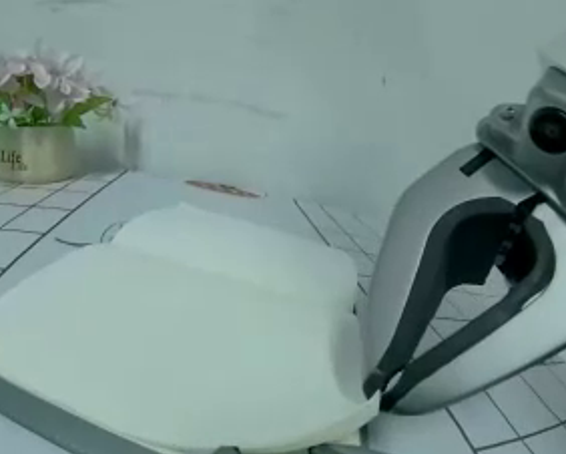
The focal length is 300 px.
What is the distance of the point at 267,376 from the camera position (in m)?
0.140

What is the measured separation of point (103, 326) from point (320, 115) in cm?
51.3

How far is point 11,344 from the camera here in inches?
4.42

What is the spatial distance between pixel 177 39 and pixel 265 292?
1.586ft

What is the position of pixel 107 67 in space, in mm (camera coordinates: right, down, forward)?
(-294, -290, 473)

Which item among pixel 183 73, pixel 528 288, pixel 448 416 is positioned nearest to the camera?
pixel 528 288

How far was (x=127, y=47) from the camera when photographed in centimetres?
47.0

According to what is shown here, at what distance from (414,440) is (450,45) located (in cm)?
68.7

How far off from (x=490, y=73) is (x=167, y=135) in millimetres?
660

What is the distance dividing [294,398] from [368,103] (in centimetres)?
55.8

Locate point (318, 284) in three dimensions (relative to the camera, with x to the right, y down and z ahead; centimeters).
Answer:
(3.0, 4.7, 24.9)

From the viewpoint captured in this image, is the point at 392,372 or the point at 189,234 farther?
the point at 189,234

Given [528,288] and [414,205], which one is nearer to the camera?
[528,288]

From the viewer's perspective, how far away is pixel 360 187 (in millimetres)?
606

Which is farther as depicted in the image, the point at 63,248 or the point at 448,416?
the point at 63,248

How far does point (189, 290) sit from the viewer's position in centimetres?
19.7

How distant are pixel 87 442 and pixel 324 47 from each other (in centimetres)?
61.3

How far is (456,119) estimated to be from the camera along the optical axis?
594 millimetres

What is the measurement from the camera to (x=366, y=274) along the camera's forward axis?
33.0 centimetres

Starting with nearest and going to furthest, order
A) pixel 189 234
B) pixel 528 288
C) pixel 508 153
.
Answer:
pixel 528 288, pixel 508 153, pixel 189 234

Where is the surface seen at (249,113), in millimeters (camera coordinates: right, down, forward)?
(-57, -202, 539)

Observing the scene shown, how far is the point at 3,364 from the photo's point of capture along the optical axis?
0.327ft

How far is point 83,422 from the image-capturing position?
90 mm
